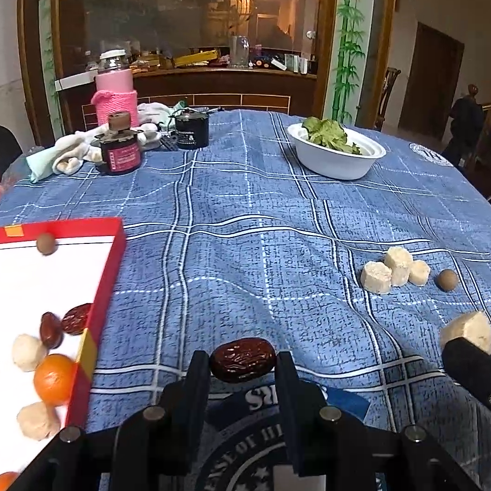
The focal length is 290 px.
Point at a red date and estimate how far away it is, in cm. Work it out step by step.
Location: (243, 359)
Edge pixels: (236, 339), (249, 380)
Size in pixels = √((249 − 236)² + (380 − 339)²) = 43 px
Real size ≈ 1.8 cm
Distance from the camera = focal length × real size ÷ size in pixels = 290 × 1.8 ÷ 43 = 12.1 cm
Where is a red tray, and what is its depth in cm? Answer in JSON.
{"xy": [106, 292], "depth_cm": 20.0}
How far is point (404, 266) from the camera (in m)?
0.223
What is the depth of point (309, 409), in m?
0.082
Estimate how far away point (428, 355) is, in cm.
18.5
